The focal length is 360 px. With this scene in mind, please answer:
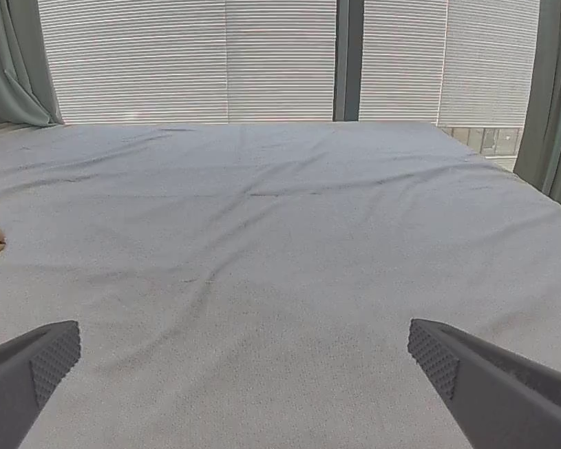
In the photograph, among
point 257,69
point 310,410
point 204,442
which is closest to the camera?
point 204,442

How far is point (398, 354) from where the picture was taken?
1.418 ft

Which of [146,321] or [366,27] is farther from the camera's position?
[366,27]

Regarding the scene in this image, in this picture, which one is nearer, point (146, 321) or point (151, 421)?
point (151, 421)

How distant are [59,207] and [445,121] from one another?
1.557m

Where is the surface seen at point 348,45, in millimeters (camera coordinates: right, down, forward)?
(289, -707, 1309)

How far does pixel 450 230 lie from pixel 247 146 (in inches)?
26.50

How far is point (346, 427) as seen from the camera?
35.3 centimetres

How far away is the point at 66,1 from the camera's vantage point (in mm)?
1150

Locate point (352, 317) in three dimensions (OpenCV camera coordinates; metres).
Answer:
(0.099, 0.127, 0.492)

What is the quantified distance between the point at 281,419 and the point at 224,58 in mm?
1384

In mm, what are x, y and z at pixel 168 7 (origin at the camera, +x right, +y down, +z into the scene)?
(-456, -884, 1244)

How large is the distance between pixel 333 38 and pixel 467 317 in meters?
1.311

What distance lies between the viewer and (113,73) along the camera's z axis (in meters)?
1.338

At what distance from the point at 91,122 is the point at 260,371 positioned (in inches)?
56.70

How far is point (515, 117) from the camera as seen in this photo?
153.6cm

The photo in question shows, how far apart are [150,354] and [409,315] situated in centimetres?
34.3

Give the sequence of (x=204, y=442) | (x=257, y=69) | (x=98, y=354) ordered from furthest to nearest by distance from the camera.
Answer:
1. (x=257, y=69)
2. (x=98, y=354)
3. (x=204, y=442)

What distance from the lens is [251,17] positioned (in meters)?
1.317

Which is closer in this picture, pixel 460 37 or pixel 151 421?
pixel 151 421

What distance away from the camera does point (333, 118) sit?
61.78 inches

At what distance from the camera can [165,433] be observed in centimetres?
33.6

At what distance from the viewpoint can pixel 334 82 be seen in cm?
150.2
